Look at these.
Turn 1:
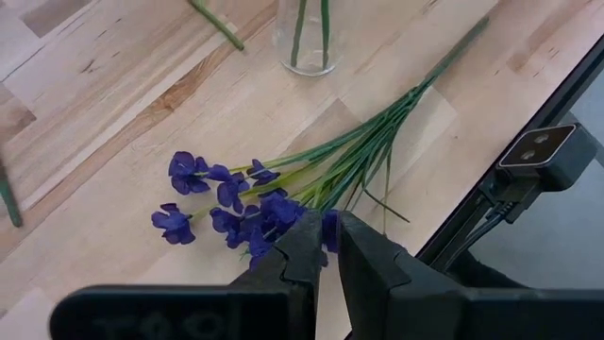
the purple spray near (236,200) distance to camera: 19 cm
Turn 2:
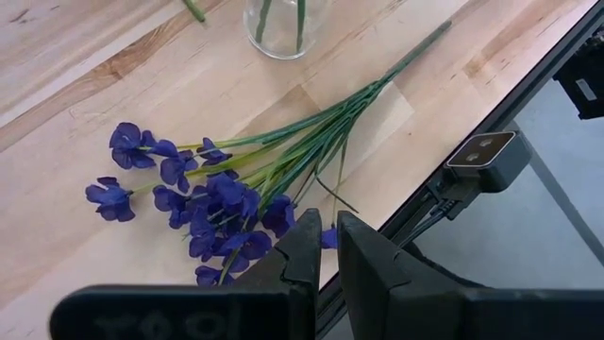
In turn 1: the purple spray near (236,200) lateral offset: 5 cm left
